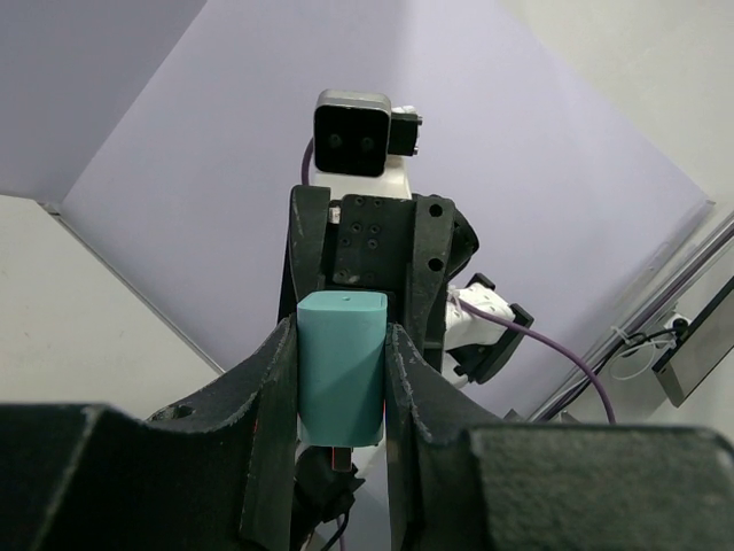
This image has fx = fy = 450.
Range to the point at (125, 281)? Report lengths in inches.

The distance between the lens and the point at (125, 281) is 35.4 inches.

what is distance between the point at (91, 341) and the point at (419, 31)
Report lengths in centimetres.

Measured in 3D, the distance from the point at (91, 341) to the point at (419, 31) is 77.3 centimetres.

